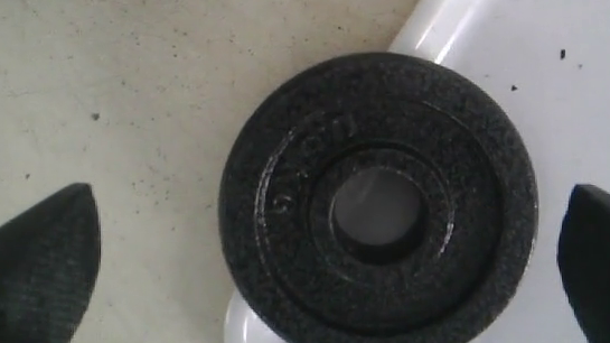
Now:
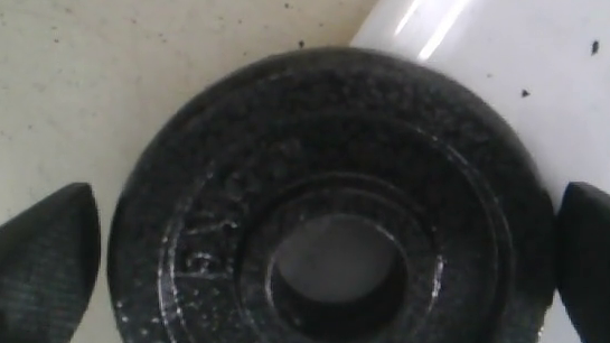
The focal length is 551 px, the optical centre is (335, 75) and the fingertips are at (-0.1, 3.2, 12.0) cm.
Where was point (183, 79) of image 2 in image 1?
[264, 81]
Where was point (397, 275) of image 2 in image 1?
[423, 216]
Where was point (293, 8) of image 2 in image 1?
[344, 29]
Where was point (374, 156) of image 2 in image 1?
[404, 127]
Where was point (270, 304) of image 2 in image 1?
[331, 232]
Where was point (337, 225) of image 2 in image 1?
[379, 178]
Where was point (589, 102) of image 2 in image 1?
[560, 94]
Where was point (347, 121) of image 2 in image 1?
[385, 102]
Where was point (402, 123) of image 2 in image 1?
[423, 102]
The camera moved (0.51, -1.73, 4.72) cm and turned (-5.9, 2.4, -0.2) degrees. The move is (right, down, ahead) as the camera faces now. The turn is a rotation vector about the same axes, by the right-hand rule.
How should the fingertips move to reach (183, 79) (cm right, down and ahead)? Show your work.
Same point in image 1: (264, 81)
Lens distortion: small
Without the rotation = (264, 81) rotated by (5.9, -2.4, 0.2) degrees = (240, 24)
Parallax in x = 240 - 183 = 57 px
Pixels from centre = 240 - 335 = -95 px
Depth = (focal length · move right - pixels from centre · move ahead) / parallax = (551 · 0.51 - (-95) · 4.72) / 57 = (281.01 - (-448.4)) / 57 = 729.41 / 57 = 12.8 cm
Right of the camera = (x - centre x) · depth / focal length = (183 - 335) · 12.8 / 551 = -3.5 cm
Down from the camera = (y - centre y) · depth / focal length = (79 - 75) · 12.8 / 551 = 0.1 cm
From the fingertips = (right, down, depth) - fingertips = (-3.5, 0.1, 12.8) - (-0.1, 3.2, 12.0) = (-3.4, -3.1, 0.8) cm
Between the fingers? no
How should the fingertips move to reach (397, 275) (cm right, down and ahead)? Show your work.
Same point in image 1: (423, 216)
Lens distortion: small
Without the rotation = (423, 216) rotated by (5.9, -2.4, 0.2) degrees = (398, 157)
Parallax in y = 157 - 275 = -118 px
Pixels from centre = 157 - 75 = 82 px
Depth = (focal length · move down - pixels from centre · move ahead) / parallax = (551 · (-1.73) - 82 · 4.72) / (-118) = (-953.23 - 387.04) / (-118) = -1340.27 / (-118) = 11.4 cm
Right of the camera = (x - centre x) · depth / focal length = (397 - 335) · 11.4 / 551 = 1.3 cm
Down from the camera = (y - centre y) · depth / focal length = (275 - 75) · 11.4 / 551 = 4.1 cm
From the fingertips = (right, down, depth) - fingertips = (1.3, 4.1, 11.4) - (-0.1, 3.2, 12.0) = (1.4, 0.9, -0.6) cm
Between the fingers? yes
